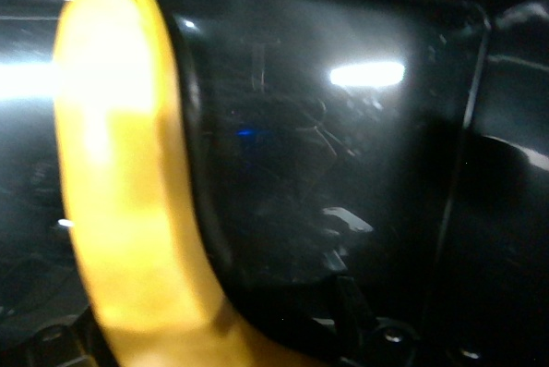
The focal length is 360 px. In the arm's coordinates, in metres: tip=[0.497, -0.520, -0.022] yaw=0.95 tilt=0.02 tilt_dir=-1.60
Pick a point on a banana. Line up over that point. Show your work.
Banana: pixel (125, 169)
Spot straight below the gripper: (234, 298)
Error right in the picture ≈ -0.025 m
Error up in the picture ≈ 0.067 m
Picture right, in the arm's axes = (cos(yaw), sin(yaw)) = (cos(0.95), sin(0.95)) = (0.582, 0.813)
Picture up, in the arm's axes = (-sin(yaw), cos(yaw)) = (-0.813, 0.582)
Move = error right × picture right + error up × picture up = -0.025 × (0.582, 0.813) + 0.067 × (-0.813, 0.582) = (-0.069, 0.019) m
New position = tip + move = (0.497, -0.520) + (-0.069, 0.019) = (0.428, -0.501) m
Distance to move = √((-0.069)² + 0.019²) = 0.072 m
Lined up already (within 0.02 m)? 0.072 ≥ 0.02, so no
